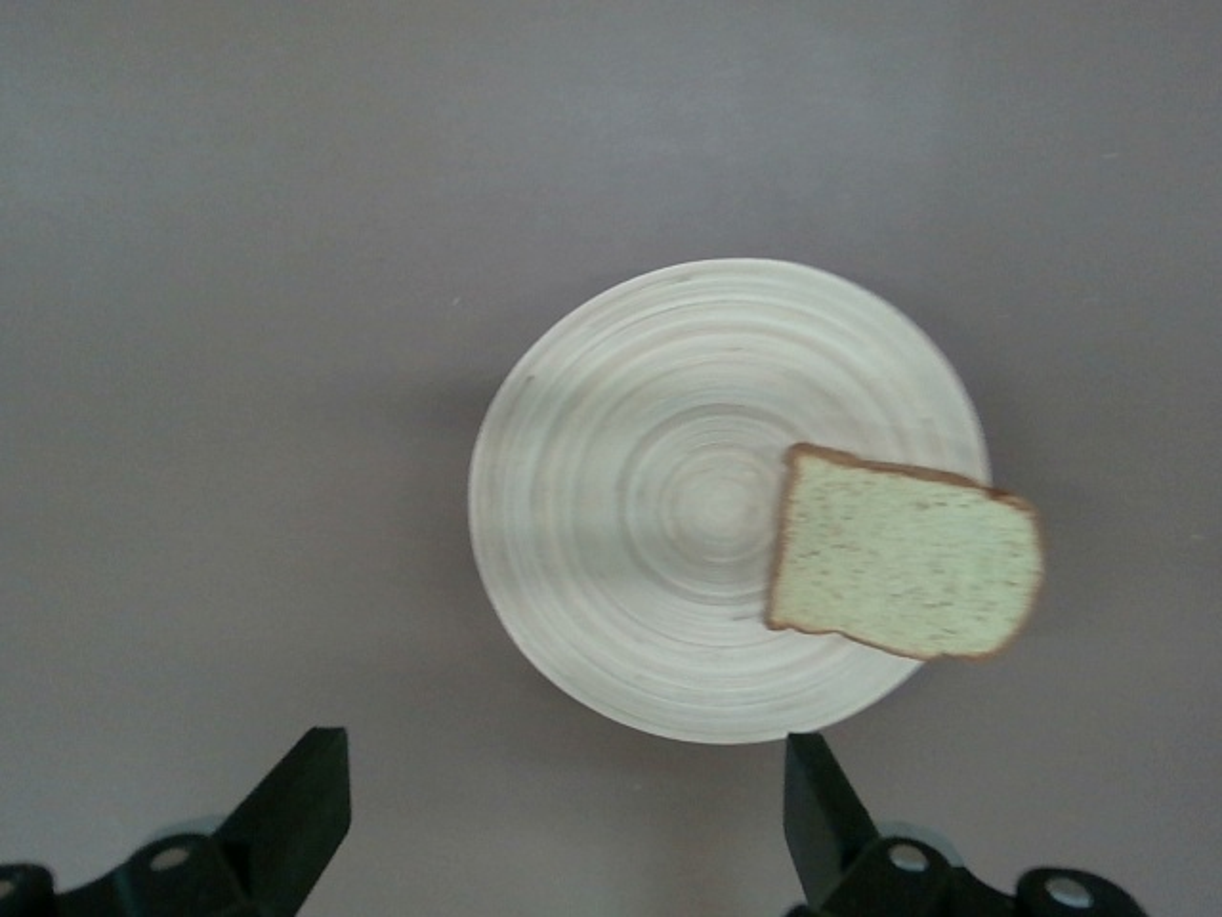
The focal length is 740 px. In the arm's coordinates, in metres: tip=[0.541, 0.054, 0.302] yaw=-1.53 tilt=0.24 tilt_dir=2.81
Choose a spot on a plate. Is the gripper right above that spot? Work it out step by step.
Plate: pixel (634, 440)
Where the gripper would land: (640, 422)
Error right in the image ≈ -0.004 m
Error up in the image ≈ -0.011 m
Image right, in the arm's axes = (cos(yaw), sin(yaw)) = (cos(-1.53), sin(-1.53)) = (0.041, -0.999)
Image up, in the arm's axes = (-sin(yaw), cos(yaw)) = (0.999, 0.041)
Move = error right × image right + error up × image up = -0.004 × (0.041, -0.999) + (-0.011) × (0.999, 0.041) = (-0.011, 0.004) m
Goal = tip + move = (0.541, 0.054) + (-0.011, 0.004) = (0.530, 0.058) m
Length of the move = √((-0.011)² + 0.004²) = 0.012 m
Lined up (within 0.02 m)? 0.012 < 0.02, so yes
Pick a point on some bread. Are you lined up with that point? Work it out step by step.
Bread: pixel (913, 562)
Where the gripper would land: (640, 422)
Error right in the image ≈ 0.154 m
Error up in the image ≈ -0.072 m
Image right, in the arm's axes = (cos(yaw), sin(yaw)) = (cos(-1.53), sin(-1.53)) = (0.041, -0.999)
Image up, in the arm's axes = (-sin(yaw), cos(yaw)) = (0.999, 0.041)
Move = error right × image right + error up × image up = 0.154 × (0.041, -0.999) + (-0.072) × (0.999, 0.041) = (-0.066, -0.157) m
Goal = tip + move = (0.541, 0.054) + (-0.066, -0.157) = (0.475, -0.103) m
Length of the move = √((-0.066)² + (-0.157)²) = 0.170 m
Lined up (within 0.02 m)? 0.170 ≥ 0.02, so no
